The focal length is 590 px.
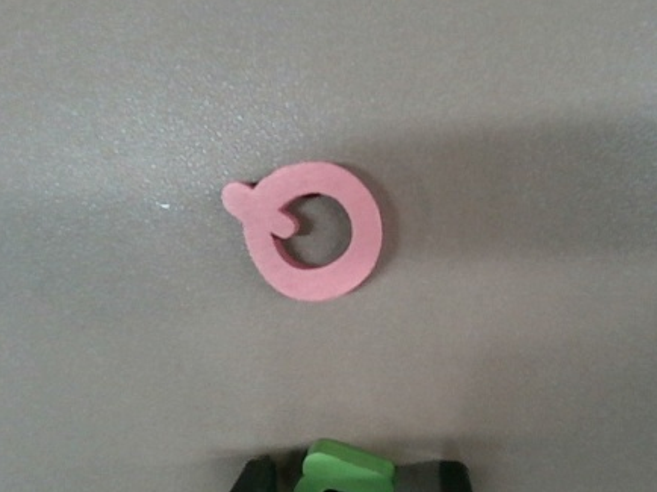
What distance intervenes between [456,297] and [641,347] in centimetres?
4.8

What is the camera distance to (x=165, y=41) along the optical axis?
0.15 m

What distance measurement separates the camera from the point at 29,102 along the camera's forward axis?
0.15 meters

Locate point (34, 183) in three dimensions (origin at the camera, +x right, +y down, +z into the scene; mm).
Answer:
(-73, -15, 156)

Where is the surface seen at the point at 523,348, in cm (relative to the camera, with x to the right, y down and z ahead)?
(4.8, 2.6, 14.1)

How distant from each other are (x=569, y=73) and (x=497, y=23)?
20 millimetres

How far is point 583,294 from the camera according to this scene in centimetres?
13.7

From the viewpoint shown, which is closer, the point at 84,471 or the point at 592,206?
the point at 592,206

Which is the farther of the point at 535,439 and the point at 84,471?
the point at 84,471

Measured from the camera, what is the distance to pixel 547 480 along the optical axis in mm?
144

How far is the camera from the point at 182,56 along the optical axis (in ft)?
0.48

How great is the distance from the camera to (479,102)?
0.14m

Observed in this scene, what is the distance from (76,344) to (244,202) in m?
0.06

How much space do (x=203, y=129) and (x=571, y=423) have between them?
0.384ft

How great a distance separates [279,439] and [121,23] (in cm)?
10.9

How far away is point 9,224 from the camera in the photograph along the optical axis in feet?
0.52

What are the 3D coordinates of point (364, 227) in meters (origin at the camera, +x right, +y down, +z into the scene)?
(0.008, -0.004, 0.137)

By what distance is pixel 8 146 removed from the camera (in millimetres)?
156

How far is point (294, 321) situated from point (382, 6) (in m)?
0.08

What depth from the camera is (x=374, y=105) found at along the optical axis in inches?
5.51
